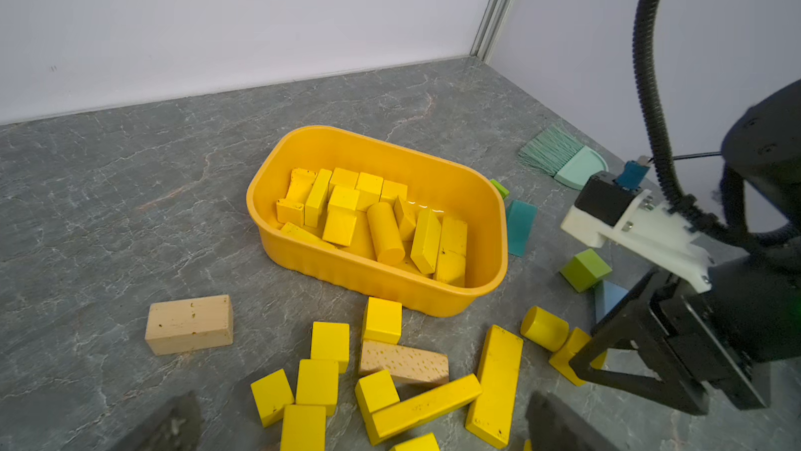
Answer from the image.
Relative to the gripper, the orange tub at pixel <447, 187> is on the right.
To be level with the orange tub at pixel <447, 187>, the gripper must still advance 307mm.
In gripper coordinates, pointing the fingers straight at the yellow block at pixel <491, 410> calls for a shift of 108mm right and 155mm down.
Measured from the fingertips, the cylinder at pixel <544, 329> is 278mm away.
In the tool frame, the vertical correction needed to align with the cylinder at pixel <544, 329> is 132mm down.
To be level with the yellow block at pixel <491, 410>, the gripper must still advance 113mm.
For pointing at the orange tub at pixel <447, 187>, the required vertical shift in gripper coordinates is down.
